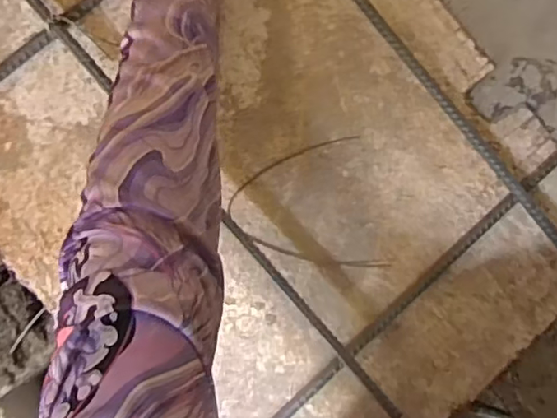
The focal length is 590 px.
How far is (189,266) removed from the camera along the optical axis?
0.344m

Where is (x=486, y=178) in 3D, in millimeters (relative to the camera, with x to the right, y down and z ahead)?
(180, -26, 505)

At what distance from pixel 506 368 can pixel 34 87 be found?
459mm

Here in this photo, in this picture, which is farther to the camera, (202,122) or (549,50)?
(549,50)

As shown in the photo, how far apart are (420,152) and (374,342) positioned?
0.167m

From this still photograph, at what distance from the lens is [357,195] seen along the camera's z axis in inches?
19.76

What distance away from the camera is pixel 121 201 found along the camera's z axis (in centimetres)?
33.5

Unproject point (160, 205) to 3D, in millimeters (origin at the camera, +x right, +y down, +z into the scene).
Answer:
(-68, -2, 347)

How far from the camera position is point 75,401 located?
274 mm

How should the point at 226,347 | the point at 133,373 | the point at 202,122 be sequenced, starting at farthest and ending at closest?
the point at 226,347 > the point at 202,122 > the point at 133,373

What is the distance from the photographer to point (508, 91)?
510 millimetres

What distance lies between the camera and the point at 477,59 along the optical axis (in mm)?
503

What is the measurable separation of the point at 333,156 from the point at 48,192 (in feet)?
0.777

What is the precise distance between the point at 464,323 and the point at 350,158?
17.4 cm

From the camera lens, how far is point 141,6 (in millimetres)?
410

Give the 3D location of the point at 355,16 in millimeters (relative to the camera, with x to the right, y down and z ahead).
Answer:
(65, -164, 501)

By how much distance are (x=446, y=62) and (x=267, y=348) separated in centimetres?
28.8

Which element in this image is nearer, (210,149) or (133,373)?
(133,373)

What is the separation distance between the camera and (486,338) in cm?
50.6

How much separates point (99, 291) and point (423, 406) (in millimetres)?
319

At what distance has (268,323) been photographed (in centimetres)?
49.9

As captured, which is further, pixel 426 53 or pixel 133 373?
pixel 426 53

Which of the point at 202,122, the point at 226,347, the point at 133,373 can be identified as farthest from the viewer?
the point at 226,347
